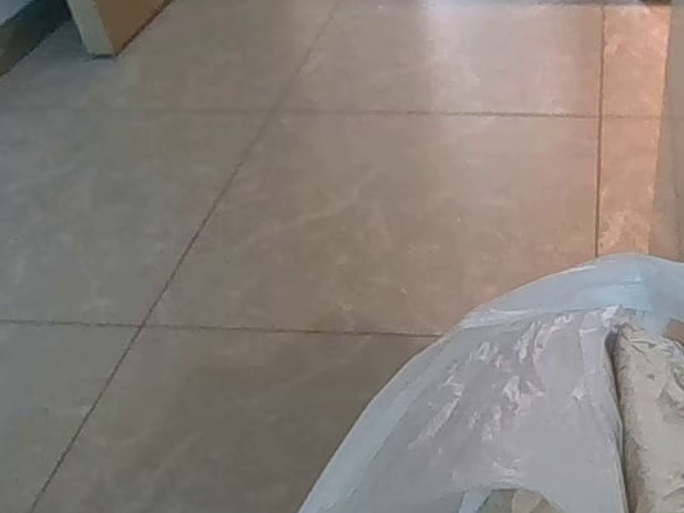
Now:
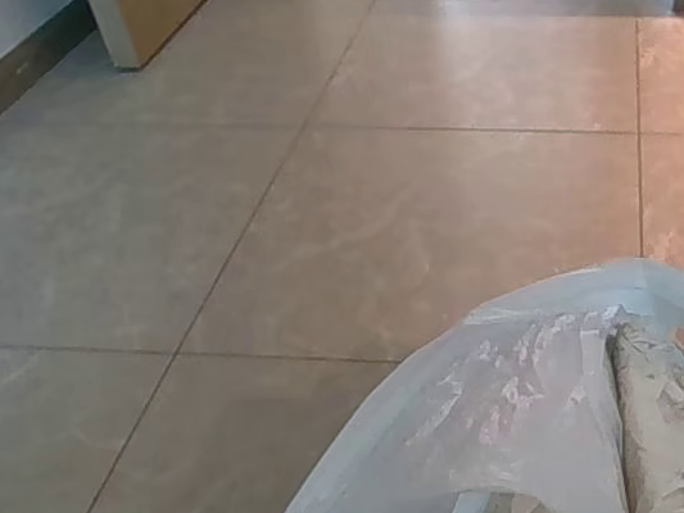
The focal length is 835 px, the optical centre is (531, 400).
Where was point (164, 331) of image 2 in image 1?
[131, 305]
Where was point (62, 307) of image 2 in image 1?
[31, 283]
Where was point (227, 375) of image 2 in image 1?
[190, 346]
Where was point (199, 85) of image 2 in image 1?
[172, 71]
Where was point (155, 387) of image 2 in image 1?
[120, 358]
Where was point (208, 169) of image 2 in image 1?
[178, 152]
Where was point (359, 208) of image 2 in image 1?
[325, 188]
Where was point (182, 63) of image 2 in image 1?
[156, 50]
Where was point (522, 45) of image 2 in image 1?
[490, 32]
